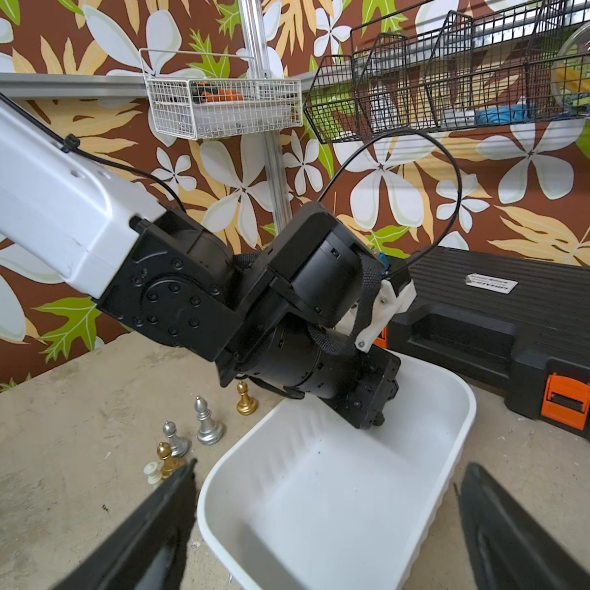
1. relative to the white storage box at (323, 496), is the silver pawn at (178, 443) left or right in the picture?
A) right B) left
B)
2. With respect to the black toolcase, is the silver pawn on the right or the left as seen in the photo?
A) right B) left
B)
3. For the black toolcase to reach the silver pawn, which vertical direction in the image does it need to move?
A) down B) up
A)
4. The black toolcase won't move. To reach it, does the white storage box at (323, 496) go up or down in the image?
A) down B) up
B)
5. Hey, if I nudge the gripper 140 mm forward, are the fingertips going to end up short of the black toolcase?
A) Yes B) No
A)
